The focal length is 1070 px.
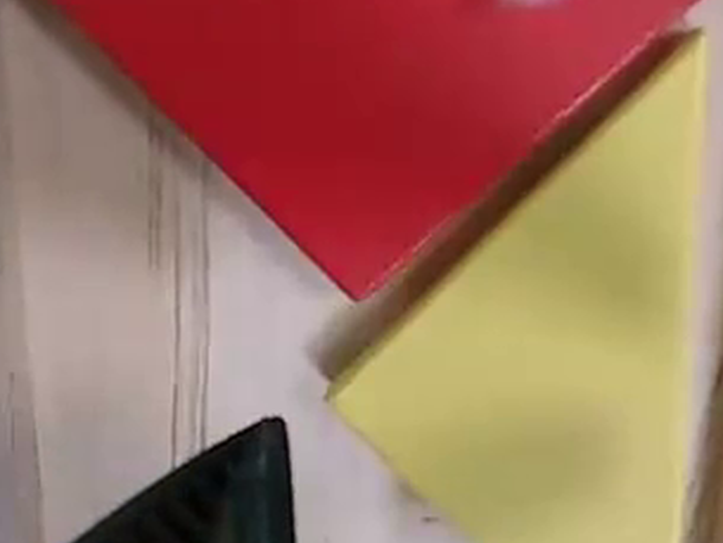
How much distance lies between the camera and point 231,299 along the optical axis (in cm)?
14.5

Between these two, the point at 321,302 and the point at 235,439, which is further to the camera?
the point at 321,302

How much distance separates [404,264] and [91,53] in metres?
0.048

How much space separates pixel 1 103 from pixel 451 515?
8.1 centimetres

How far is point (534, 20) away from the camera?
129mm

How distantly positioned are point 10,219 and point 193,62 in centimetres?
3.4

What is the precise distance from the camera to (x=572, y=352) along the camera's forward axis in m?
0.141

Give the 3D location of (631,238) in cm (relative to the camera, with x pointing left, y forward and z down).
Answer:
(-3.4, 13.6, -0.4)

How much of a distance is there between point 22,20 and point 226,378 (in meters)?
0.054

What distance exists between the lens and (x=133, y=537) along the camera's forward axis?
0.335 ft

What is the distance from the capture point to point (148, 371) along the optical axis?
0.150 meters

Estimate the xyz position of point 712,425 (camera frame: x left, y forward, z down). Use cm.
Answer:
(-4.8, 14.7, 2.1)

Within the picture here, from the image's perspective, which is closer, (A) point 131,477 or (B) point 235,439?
(B) point 235,439

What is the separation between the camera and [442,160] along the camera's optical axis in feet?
0.439

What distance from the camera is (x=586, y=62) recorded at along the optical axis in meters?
0.130

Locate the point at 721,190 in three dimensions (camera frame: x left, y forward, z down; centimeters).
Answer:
(-4.5, 13.5, -1.0)

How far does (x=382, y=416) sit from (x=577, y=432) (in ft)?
0.087

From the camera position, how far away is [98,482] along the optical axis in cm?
15.6

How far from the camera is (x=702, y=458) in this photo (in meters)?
0.148
